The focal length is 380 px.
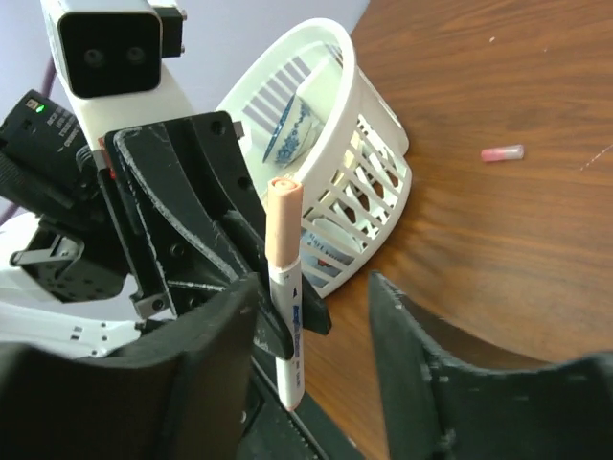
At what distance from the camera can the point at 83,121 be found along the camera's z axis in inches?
6.93

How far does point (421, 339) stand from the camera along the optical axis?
0.270 ft

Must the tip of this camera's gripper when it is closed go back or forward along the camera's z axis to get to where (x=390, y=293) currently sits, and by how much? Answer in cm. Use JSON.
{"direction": "back", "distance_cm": 3.3}

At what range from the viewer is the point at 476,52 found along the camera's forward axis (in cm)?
48.8

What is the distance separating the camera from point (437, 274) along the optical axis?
1.243 ft

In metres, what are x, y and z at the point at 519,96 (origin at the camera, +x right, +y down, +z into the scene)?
(0.223, -0.152, 0.405)

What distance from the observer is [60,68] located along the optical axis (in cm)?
16.8

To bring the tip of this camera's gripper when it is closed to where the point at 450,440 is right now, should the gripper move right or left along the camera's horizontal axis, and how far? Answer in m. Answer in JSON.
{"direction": "right", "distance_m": 0.024}

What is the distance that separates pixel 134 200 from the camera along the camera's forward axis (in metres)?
0.18

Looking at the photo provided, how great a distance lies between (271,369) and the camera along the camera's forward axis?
49.7 centimetres

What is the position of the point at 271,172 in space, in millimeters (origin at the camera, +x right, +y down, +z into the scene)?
(-73, -107, 644)

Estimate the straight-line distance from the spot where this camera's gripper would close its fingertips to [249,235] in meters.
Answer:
0.04

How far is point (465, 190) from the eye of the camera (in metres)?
0.40

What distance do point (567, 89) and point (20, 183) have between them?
46.4 cm

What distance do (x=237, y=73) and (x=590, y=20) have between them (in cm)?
56.7

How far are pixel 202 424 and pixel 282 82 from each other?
635 mm

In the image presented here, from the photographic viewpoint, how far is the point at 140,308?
192 millimetres

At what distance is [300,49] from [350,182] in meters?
0.28

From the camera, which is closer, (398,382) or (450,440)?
(450,440)

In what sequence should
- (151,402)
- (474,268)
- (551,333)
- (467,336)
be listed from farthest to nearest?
(474,268) > (551,333) > (467,336) > (151,402)

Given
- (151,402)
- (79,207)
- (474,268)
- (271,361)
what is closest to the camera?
(151,402)

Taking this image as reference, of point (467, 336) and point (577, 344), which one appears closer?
point (467, 336)

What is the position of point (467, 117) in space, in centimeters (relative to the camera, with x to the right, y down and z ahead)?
(18.3, -14.1, 44.6)

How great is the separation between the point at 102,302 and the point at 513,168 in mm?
712

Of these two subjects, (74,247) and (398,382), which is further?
(74,247)

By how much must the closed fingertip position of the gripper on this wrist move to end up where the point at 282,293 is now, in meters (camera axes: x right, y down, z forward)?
(-0.011, 0.004, -0.005)

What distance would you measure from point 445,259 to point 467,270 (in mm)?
28
